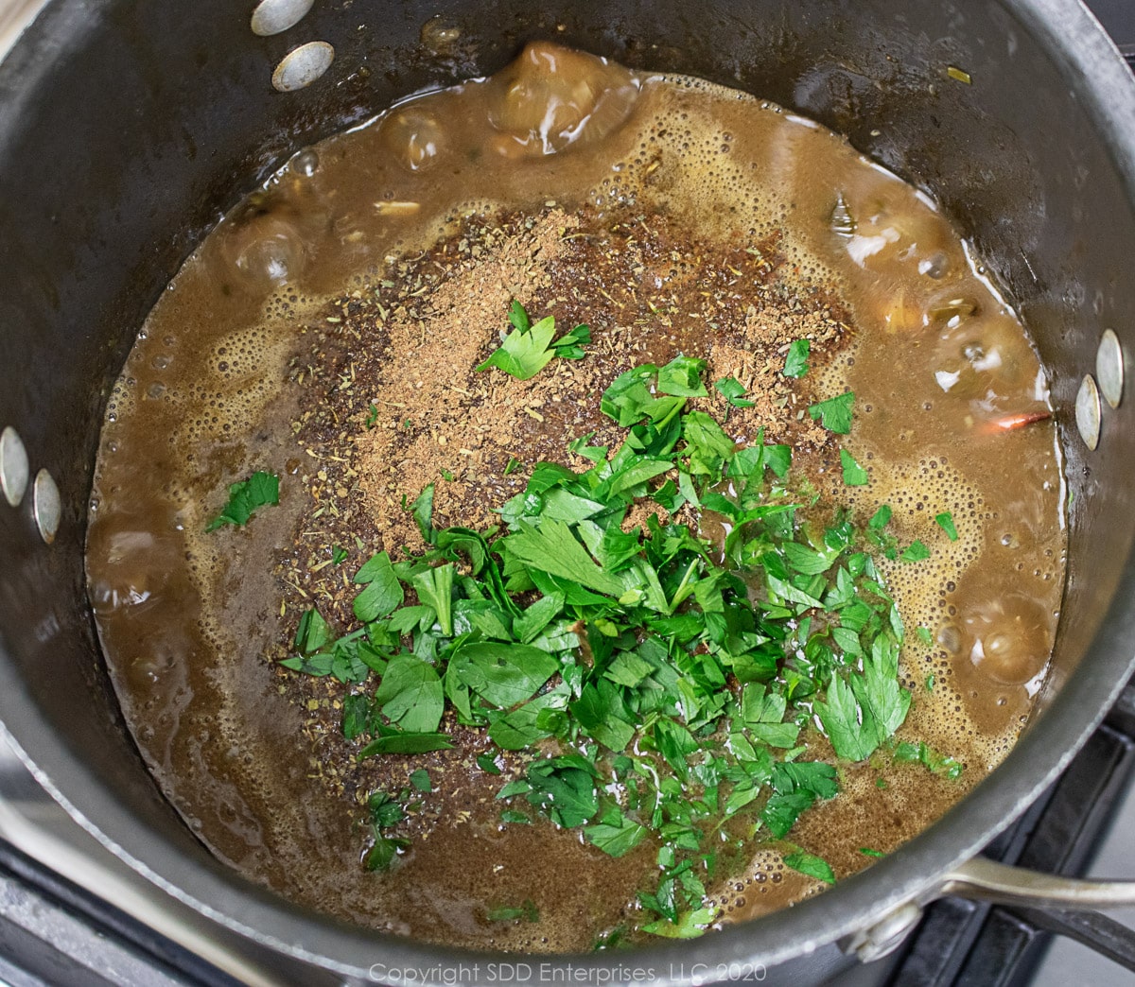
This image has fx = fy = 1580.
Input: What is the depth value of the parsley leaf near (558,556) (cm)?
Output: 34.7 cm.
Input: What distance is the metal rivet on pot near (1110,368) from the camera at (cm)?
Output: 33.2 cm.
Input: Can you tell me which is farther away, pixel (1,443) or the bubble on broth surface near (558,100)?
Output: The bubble on broth surface near (558,100).
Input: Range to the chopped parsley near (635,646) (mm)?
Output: 349 mm.
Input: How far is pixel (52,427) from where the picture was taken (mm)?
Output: 352 mm.
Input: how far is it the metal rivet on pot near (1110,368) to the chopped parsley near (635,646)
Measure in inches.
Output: 4.6 in.
